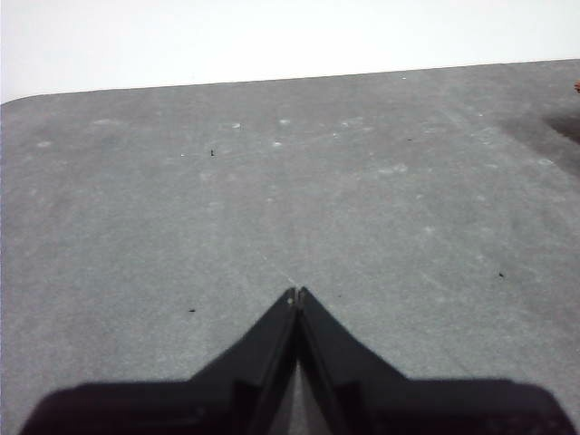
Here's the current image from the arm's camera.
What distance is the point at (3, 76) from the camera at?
It's about 65.2 centimetres away.
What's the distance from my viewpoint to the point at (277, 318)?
It's roughly 10.7 centimetres from the lens.
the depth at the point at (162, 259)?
Around 31.9 centimetres.
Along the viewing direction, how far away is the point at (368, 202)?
The point at (368, 202) sits about 37.8 centimetres away.
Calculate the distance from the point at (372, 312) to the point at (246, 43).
Around 54.6 centimetres.
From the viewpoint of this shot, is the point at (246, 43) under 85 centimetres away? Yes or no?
Yes
